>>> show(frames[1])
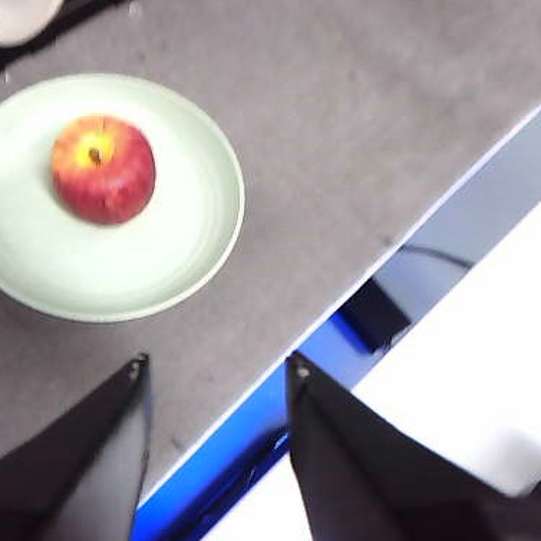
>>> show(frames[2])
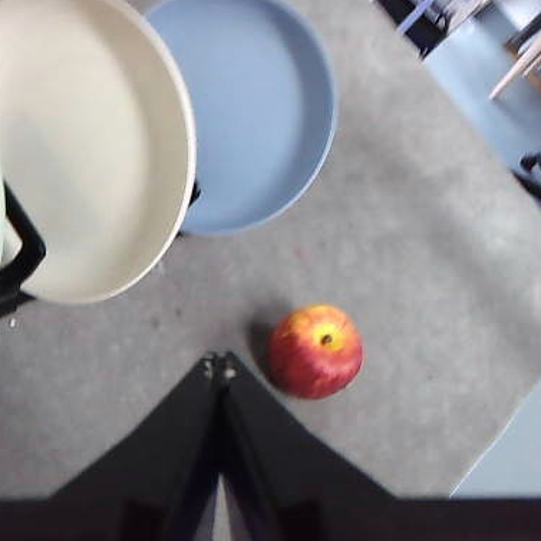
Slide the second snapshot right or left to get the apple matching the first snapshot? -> left
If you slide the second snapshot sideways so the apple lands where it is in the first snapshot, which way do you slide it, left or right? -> left
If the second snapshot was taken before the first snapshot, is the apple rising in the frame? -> yes
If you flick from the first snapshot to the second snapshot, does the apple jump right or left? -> right
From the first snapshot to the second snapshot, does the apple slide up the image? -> no
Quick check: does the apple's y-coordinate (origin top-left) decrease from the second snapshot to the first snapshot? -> yes
